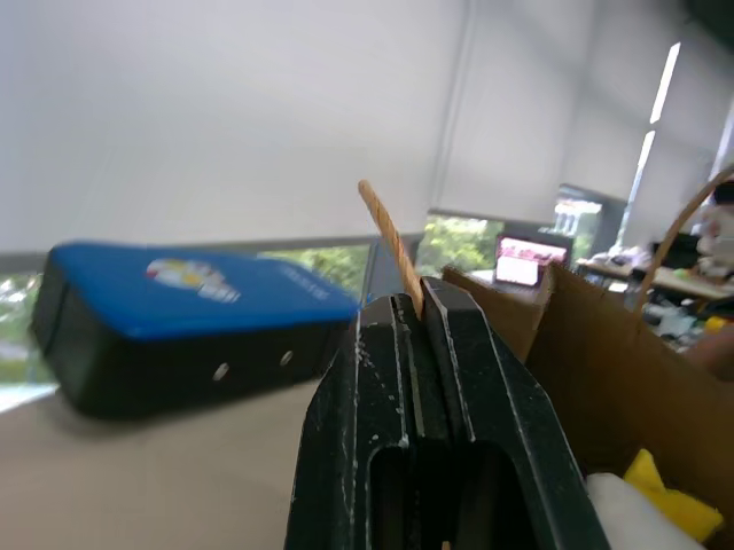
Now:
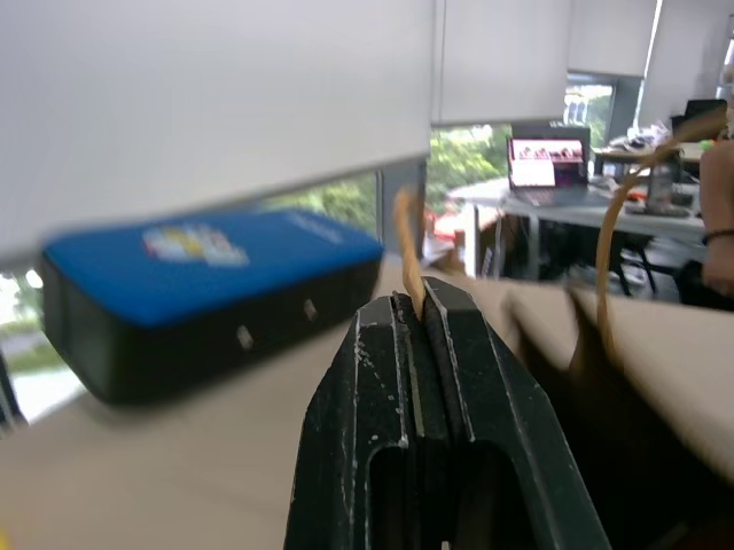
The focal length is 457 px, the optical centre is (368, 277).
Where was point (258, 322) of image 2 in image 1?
[235, 357]
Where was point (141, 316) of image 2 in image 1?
[131, 329]
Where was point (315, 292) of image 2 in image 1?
[295, 343]
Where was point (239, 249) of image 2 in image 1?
[230, 287]
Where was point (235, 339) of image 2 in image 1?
[211, 369]
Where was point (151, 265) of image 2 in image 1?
[149, 286]
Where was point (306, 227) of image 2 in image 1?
[295, 279]
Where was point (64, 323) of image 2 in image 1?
[54, 325]
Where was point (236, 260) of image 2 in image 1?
[227, 296]
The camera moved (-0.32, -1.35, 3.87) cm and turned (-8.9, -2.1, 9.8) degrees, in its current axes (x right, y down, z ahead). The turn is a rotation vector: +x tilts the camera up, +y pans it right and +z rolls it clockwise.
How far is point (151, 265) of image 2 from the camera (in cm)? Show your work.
Same point in image 1: (149, 286)
Lens distortion: small
With the camera's turn undone = (149, 286) rotated by (8.9, 2.1, -9.8) degrees = (167, 251)
Shift in x = 167 - 151 = 16 px
Pixels from centre = 167 - 368 = -201 px
Depth = (focal length · move right - pixels from centre · move ahead) / shift = (457 · (-0.32) - (-201) · 3.87) / 16 = (-146.24 - (-777.87)) / 16 = 631.63 / 16 = 39.5 cm
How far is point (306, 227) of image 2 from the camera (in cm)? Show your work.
Same point in image 1: (295, 279)
Lens distortion: small
With the camera's turn undone = (295, 279) rotated by (8.9, 2.1, -9.8) degrees = (307, 219)
Shift in y = 219 - 227 = -8 px, too small to triangulate
Depth by eye ≈ 57.3 cm
